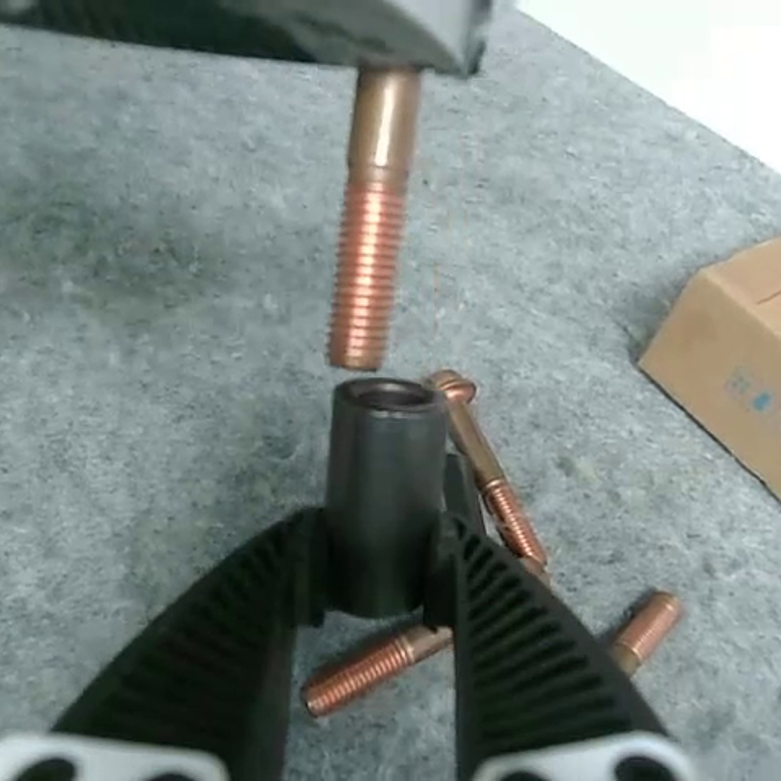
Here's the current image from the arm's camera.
how long the copper bolt @ x=383, y=134 in real life
A: 4cm
B: 7cm
C: 23cm
D: 13cm
A: 4cm
distance camera the copper bolt @ x=383, y=134
A: 3cm
B: 5cm
C: 10cm
C: 10cm
